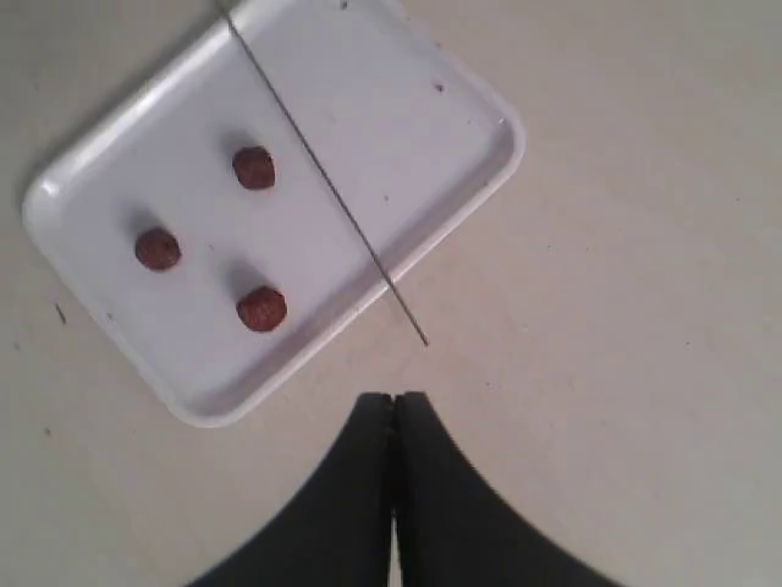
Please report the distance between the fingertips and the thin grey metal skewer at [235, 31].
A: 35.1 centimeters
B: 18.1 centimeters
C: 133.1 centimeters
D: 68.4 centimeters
A
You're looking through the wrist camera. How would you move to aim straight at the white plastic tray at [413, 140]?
1.7 centimeters right / 1.8 centimeters up
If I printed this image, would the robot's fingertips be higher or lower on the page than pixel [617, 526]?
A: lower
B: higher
B
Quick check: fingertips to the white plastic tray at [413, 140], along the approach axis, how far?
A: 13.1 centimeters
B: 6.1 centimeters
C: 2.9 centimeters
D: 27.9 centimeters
D
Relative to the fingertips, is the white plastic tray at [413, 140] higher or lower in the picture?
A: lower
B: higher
B
